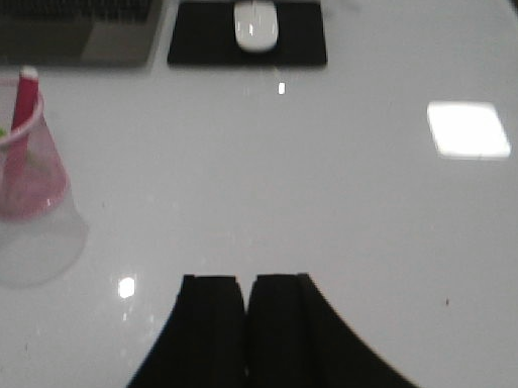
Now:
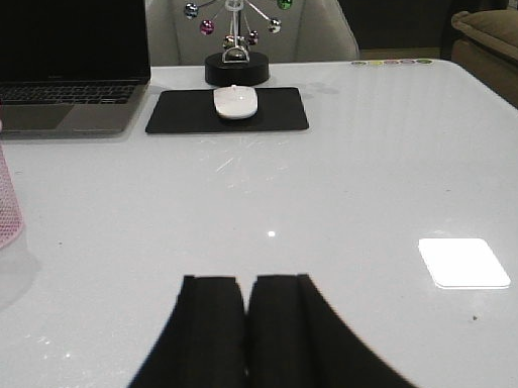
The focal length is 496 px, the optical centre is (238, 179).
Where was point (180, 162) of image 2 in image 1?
[203, 106]
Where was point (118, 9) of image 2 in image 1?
out of view
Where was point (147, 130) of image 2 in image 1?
[169, 61]
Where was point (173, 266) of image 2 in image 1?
[202, 231]
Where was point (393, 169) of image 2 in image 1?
[405, 122]
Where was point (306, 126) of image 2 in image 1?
[325, 61]
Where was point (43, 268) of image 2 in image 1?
[92, 229]
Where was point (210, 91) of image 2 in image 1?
[230, 6]
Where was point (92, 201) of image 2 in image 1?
[125, 153]
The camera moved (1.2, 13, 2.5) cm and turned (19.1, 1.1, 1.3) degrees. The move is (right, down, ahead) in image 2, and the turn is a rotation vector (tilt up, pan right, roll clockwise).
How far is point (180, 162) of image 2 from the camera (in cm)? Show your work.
Same point in image 1: (203, 106)
Lens distortion: small
Without the rotation = (203, 106) rotated by (-19.1, -1.1, -1.3) degrees = (193, 274)
Disparity in y = 274 - 162 = 112 px
Pixels from centre = 274 - 179 = 95 px
Depth = (focal length × move down - pixels from centre × move ahead) / disparity = (496 × 13 - 95 × 2.5) / 112 = (6448 - 237.5) / 112 = 6210.5 / 112 = 55.5 cm
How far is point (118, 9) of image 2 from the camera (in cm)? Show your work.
Same point in image 1: out of view, so can't triangulate
Estimated depth ≈ 76.2 cm
